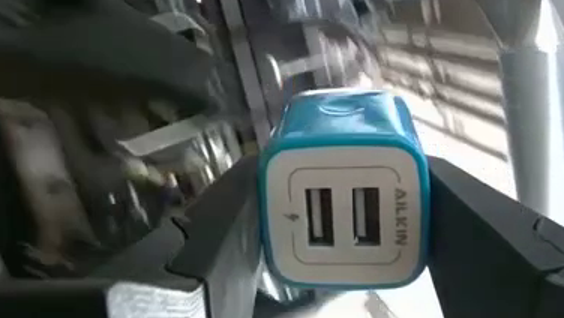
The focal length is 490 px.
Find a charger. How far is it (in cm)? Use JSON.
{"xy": [342, 171], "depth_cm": 8.9}
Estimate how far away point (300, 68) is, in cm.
427.8
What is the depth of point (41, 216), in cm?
14.6
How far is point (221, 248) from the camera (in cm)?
6.7
